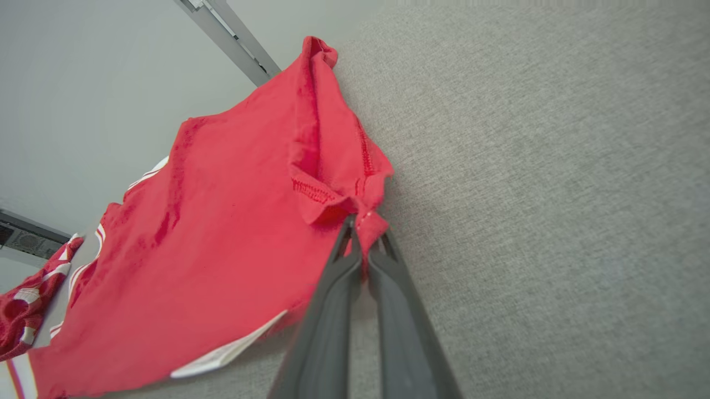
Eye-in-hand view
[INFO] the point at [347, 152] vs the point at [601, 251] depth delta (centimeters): 7
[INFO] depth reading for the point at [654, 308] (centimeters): 9
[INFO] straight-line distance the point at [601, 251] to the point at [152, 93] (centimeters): 86
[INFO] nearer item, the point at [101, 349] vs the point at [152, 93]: point at [101, 349]
